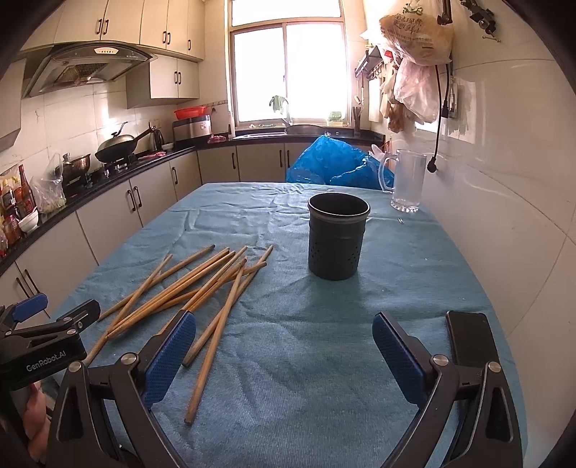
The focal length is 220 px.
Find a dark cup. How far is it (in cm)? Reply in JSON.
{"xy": [338, 216], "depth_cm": 24.3}
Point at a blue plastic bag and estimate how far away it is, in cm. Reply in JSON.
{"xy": [328, 161], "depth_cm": 84.9}
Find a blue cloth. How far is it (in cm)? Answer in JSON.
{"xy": [302, 389], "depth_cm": 17.0}
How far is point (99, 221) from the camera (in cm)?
79.0
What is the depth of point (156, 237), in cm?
41.5
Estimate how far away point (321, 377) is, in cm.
18.0
